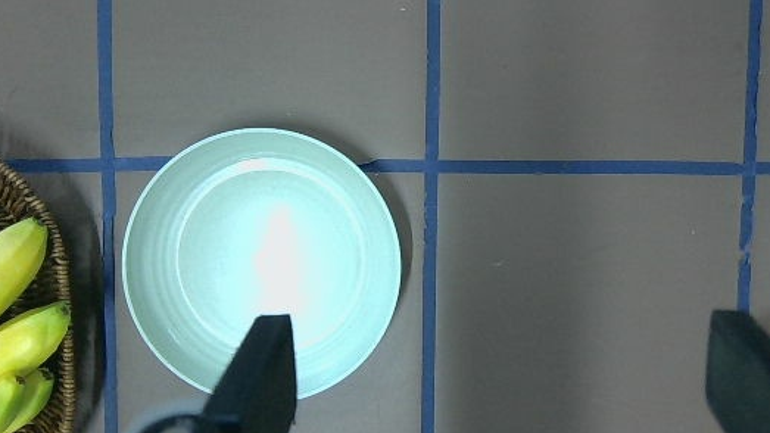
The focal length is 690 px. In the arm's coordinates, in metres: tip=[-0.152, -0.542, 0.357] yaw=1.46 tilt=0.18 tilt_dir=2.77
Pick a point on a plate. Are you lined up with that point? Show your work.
Plate: at (259, 221)
Where the gripper would land: (456, 196)
Gap right in the picture ≈ -0.145 m
Gap up in the picture ≈ -0.017 m
Picture right, in the arm's axes = (cos(yaw), sin(yaw)) = (cos(1.46), sin(1.46)) = (0.111, 0.994)
Picture up, in the arm's axes = (-sin(yaw), cos(yaw)) = (-0.994, 0.111)
Move = gap right · picture right + gap up · picture up = -0.145 · (0.111, 0.994) + (-0.017) · (-0.994, 0.111) = (0.001, -0.146) m
New position = tip + move = (-0.152, -0.542) + (0.001, -0.146) = (-0.151, -0.688) m
Distance to move = √(0.001² + (-0.146)²) = 0.146 m
Lined up (within 0.02 m)? 0.146 ≥ 0.02, so no
